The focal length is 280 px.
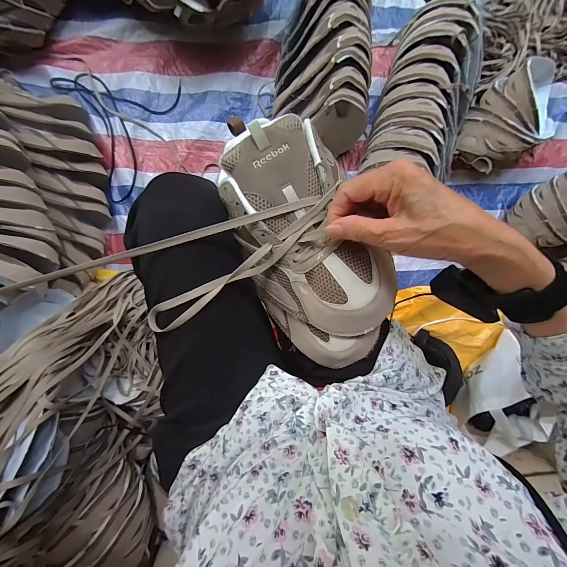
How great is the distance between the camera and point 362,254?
27.9cm

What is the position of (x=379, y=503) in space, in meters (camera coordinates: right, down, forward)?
(0.063, 0.145, 0.182)

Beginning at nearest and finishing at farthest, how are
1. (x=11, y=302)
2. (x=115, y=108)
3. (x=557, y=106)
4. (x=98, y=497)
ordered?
1. (x=98, y=497)
2. (x=11, y=302)
3. (x=115, y=108)
4. (x=557, y=106)

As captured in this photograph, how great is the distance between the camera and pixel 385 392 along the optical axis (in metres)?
0.32

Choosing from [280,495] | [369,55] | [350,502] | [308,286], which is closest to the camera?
[350,502]

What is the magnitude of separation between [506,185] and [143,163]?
3.357ft

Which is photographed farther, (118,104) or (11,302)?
(118,104)

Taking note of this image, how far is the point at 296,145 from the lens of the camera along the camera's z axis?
0.26 m

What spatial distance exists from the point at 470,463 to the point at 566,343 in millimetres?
123

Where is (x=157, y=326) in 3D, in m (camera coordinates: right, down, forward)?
(-0.134, 0.046, 0.294)

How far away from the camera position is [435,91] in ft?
2.00

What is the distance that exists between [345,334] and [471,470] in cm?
14.0

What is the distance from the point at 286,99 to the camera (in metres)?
0.63

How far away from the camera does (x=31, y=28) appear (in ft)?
2.17

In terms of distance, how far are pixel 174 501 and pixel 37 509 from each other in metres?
0.23

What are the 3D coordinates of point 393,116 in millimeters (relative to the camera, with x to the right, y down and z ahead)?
(254, -384, 635)

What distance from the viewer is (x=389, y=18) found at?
0.75 m

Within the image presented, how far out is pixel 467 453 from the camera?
0.748 ft

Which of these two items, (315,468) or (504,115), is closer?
(315,468)

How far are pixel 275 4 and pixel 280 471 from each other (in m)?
1.00

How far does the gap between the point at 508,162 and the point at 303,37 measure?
23.41 inches

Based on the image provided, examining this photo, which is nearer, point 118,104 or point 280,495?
point 280,495

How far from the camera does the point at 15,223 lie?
0.48 m
